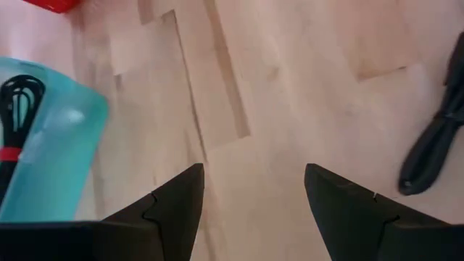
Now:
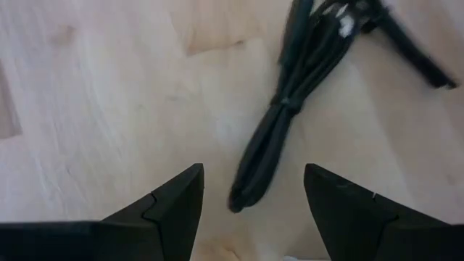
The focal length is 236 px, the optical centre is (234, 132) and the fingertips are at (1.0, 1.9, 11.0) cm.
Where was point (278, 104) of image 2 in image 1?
[443, 117]
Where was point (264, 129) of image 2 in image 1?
[429, 137]
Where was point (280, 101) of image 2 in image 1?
[444, 115]
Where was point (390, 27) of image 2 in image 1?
out of view
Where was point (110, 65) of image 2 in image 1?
[302, 91]
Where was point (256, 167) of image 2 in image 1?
[421, 165]
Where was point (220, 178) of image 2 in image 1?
[386, 170]
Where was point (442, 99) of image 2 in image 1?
out of view
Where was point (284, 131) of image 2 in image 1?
[449, 140]
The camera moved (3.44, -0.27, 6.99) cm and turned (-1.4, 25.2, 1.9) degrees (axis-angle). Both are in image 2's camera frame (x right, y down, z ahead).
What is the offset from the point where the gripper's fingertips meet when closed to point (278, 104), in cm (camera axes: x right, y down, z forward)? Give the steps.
Match in image 1: (443, 117)
Lens distortion: small
Corrected for the turn = (443, 117) rotated by (1.4, -25.2, -1.9) degrees = (303, 111)
Disparity in x = 303 - 278 = 25 px
Pixels from centre = 303 - 234 = 69 px
Depth = (focal length * move right - pixels from centre * move ahead) / disparity = (236 * 3.44 - 69 * 6.99) / 25 = (811.84 - 482.31) / 25 = 329.53 / 25 = 13.2 cm
Right of the camera = (x - centre x) * depth / focal length = (278 - 234) * 13.2 / 236 = 2.5 cm
Down from the camera = (y - centre y) * depth / focal length = (104 - 132) * 13.2 / 236 = -1.6 cm
Offset = (right, down, depth) - fingertips = (2.5, -1.6, 13.2) - (1.0, 1.9, 11.0) = (1.5, -3.5, 2.2) cm
Between the fingers? no
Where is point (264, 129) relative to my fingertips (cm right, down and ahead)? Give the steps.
Match in image 1: (429, 137)
Lens distortion: small, but there's too little parallax to triangulate reliably
Depth ~ 12.0 cm
Right of the camera = (x - centre x) * depth / focal length = (264 - 234) * 12.0 / 236 = 1.5 cm
Down from the camera = (y - centre y) * depth / focal length = (129 - 132) * 12.0 / 236 = -0.2 cm
Offset = (right, down, depth) - fingertips = (1.5, -0.2, 12.0) - (1.0, 1.9, 11.0) = (0.5, -2.1, 1.0) cm
Between the fingers? no
